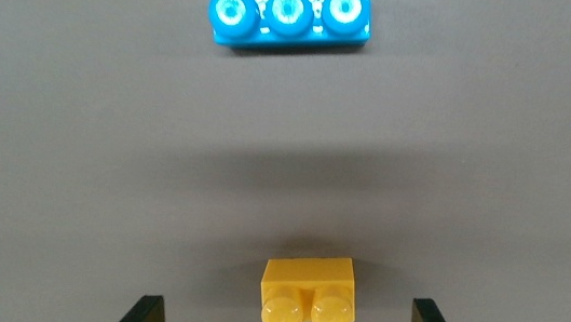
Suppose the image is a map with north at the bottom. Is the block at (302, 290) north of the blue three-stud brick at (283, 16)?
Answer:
yes
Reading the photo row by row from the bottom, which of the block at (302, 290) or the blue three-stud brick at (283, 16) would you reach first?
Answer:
the block
